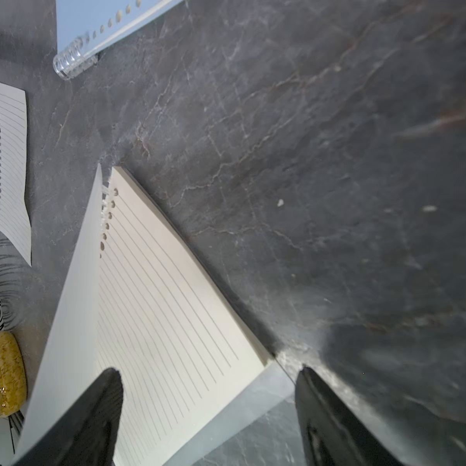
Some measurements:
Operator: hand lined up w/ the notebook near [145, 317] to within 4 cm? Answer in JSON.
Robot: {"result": false}
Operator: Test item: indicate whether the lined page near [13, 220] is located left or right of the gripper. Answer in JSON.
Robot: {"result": "left"}
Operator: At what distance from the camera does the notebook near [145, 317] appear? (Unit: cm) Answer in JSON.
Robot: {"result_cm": 17.7}
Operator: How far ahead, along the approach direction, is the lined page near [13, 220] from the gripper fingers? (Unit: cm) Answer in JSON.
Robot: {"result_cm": 28.8}
